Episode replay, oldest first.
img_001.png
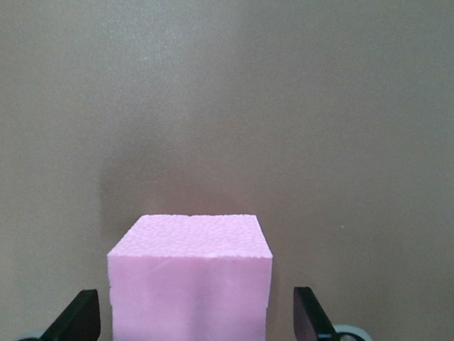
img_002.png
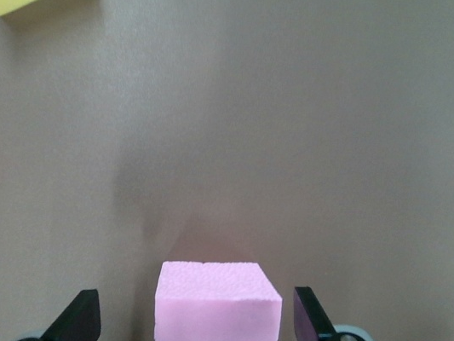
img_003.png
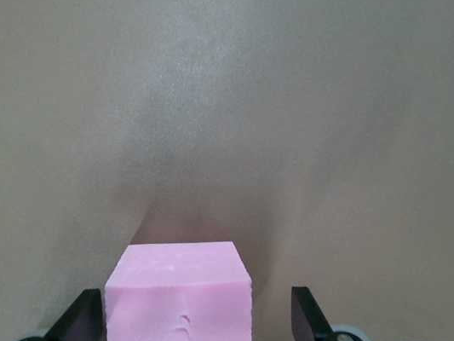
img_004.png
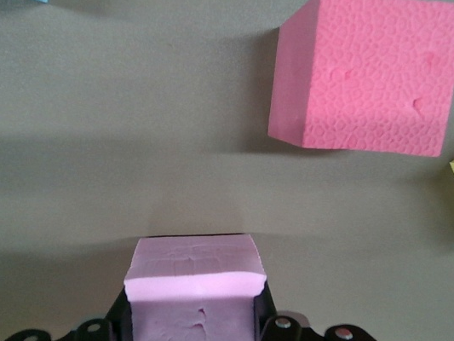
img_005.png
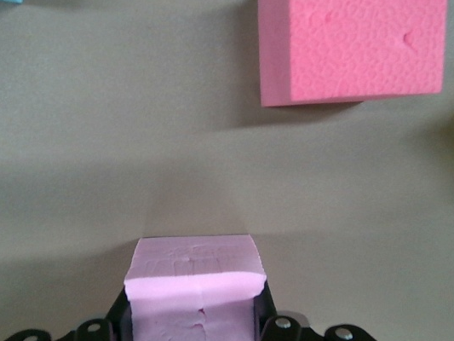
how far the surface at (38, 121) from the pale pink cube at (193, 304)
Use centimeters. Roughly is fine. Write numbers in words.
twelve centimetres
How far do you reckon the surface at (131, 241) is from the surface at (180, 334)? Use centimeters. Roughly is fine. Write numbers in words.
seven centimetres
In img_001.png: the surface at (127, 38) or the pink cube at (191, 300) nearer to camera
the pink cube at (191, 300)
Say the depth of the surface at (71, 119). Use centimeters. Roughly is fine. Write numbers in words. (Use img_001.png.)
seventeen centimetres
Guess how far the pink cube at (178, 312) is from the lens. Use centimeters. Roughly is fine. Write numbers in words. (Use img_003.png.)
fourteen centimetres
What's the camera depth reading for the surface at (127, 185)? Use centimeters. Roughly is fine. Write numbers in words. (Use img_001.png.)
seventeen centimetres
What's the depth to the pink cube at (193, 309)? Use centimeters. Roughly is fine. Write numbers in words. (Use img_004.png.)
thirteen centimetres
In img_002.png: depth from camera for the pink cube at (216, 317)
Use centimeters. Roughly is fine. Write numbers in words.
fifteen centimetres
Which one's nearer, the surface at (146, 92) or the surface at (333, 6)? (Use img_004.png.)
the surface at (333, 6)
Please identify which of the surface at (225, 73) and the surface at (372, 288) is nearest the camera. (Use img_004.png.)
the surface at (225, 73)
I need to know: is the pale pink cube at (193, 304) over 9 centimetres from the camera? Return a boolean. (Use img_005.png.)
true
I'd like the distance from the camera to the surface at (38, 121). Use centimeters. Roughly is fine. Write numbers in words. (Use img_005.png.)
seventeen centimetres
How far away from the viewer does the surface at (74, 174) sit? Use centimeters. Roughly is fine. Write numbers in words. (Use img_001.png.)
seventeen centimetres
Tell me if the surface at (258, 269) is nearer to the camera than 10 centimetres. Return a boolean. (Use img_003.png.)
false
